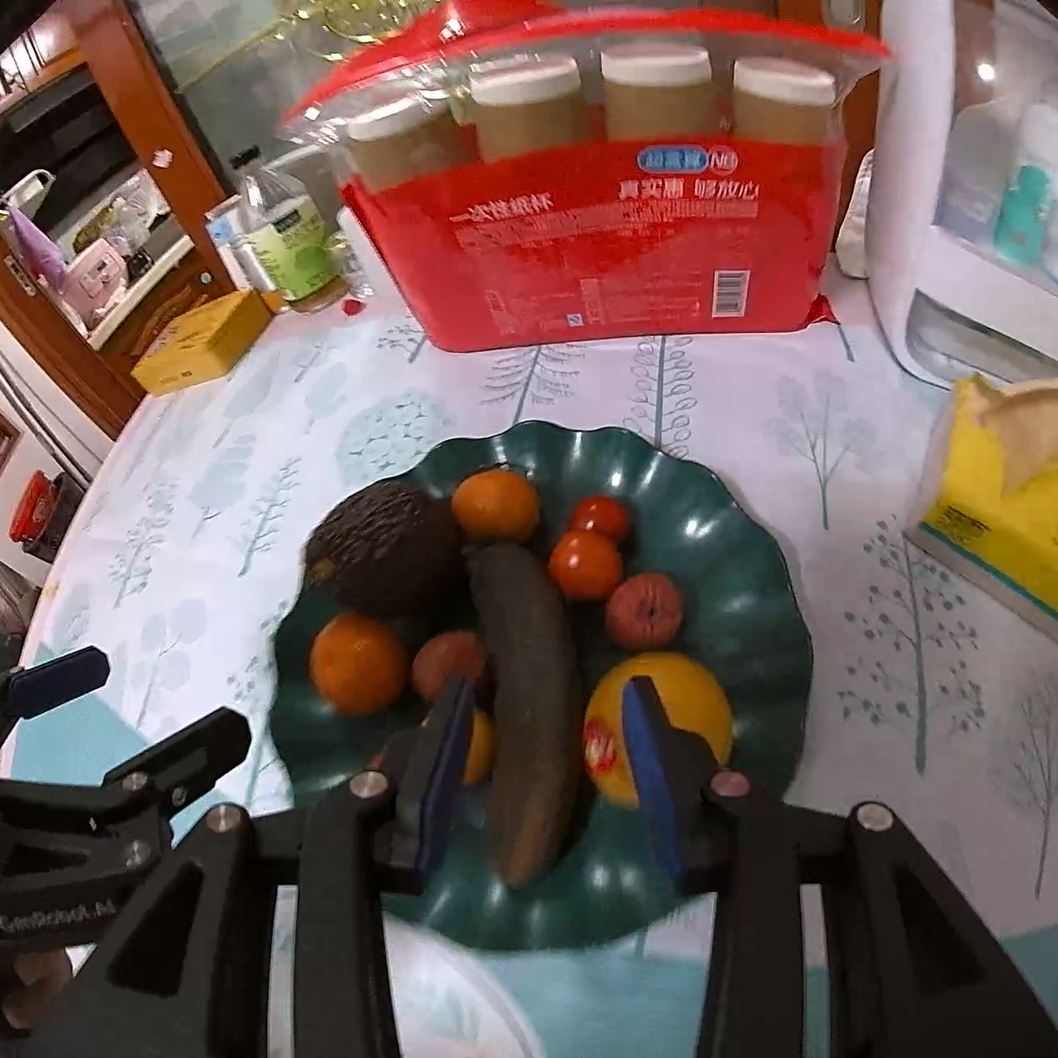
If you covered the half of the photo that does show the part of the dark green scalloped plate at (x=745, y=630), which half would stay visible, right or left?
=> left
From the middle of the image, which direction, right or left, should a sideways sweep go so that it reaches the border having never met the dark green scalloped plate at (x=745, y=630)?
=> left
Would the yellow box at (x=207, y=339) mostly fit inside a crop of the image's left half?
=> yes
